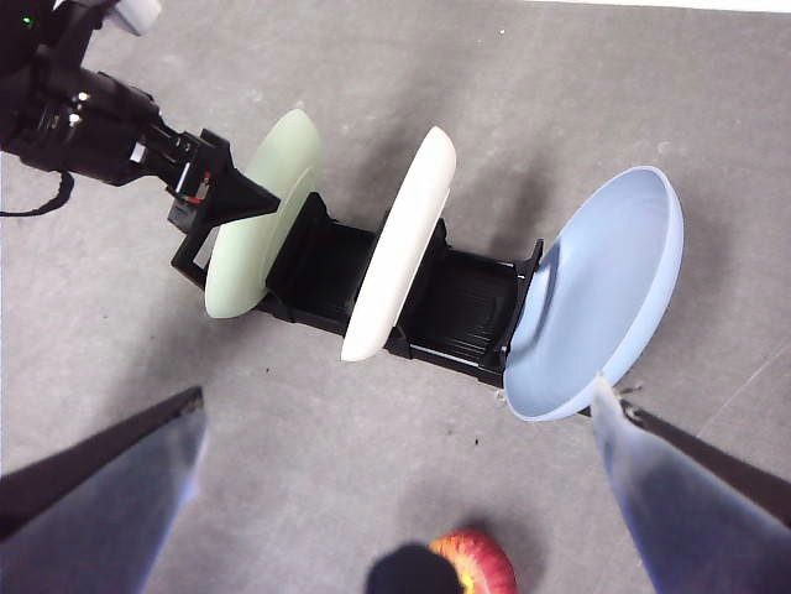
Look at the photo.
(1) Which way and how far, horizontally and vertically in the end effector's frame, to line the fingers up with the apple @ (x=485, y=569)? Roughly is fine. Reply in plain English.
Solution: To line the gripper up with the apple @ (x=485, y=569) in its own frame, it should move 2 inches right and 9 inches down.
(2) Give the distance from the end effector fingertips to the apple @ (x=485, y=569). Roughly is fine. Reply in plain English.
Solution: Right now, the apple @ (x=485, y=569) is 11 inches from the gripper tips.
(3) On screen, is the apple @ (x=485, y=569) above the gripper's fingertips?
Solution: No.
